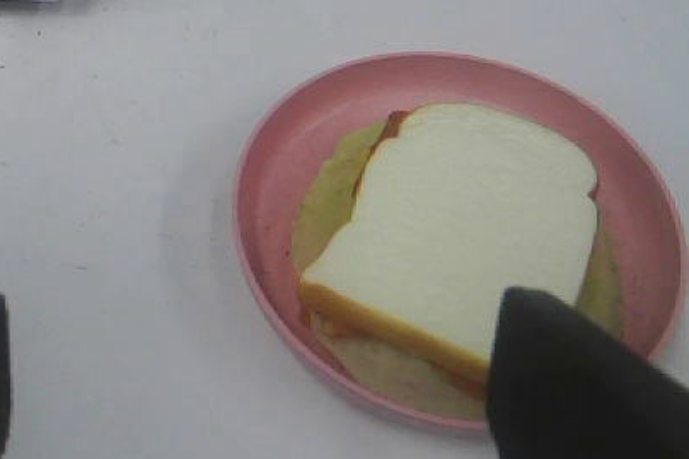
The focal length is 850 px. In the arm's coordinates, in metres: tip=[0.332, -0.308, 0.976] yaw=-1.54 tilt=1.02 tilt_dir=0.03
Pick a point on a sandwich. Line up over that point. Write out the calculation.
Sandwich: at (456, 224)
Going straight down, the gripper lands: below the image
Gap right in the image ≈ 0.093 m
Gap up in the image ≈ 0.142 m
Image right, in the arm's axes = (cos(yaw), sin(yaw)) = (cos(-1.54), sin(-1.54)) = (0.031, -1.000)
Image up, in the arm's axes = (-sin(yaw), cos(yaw)) = (1.000, 0.031)
Move = gap right * image right + gap up * image up = 0.093 * (0.031, -1.000) + 0.142 * (1.000, 0.031) = (0.145, -0.089) m
Goal = tip + move = (0.332, -0.308) + (0.145, -0.089) = (0.477, -0.397) m
Length of the move = sqrt(0.145^2 + (-0.089)^2) = 0.170 m
Lined up already (within 0.02 m)? 0.170 >= 0.02, so no
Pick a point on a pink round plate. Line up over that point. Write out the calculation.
Pink round plate: at (268, 166)
Going straight down, the gripper lands: below the image
Gap right in the image ≈ 0.014 m
Gap up in the image ≈ 0.202 m
Image right, in the arm's axes = (cos(yaw), sin(yaw)) = (cos(-1.54), sin(-1.54)) = (0.031, -1.000)
Image up, in the arm's axes = (-sin(yaw), cos(yaw)) = (1.000, 0.031)
Move = gap right * image right + gap up * image up = 0.014 * (0.031, -1.000) + 0.202 * (1.000, 0.031) = (0.202, -0.008) m
Goal = tip + move = (0.332, -0.308) + (0.202, -0.008) = (0.534, -0.316) m
Length of the move = sqrt(0.202^2 + (-0.008)^2) = 0.202 m
Lined up already (within 0.02 m)? 0.202 >= 0.02, so no
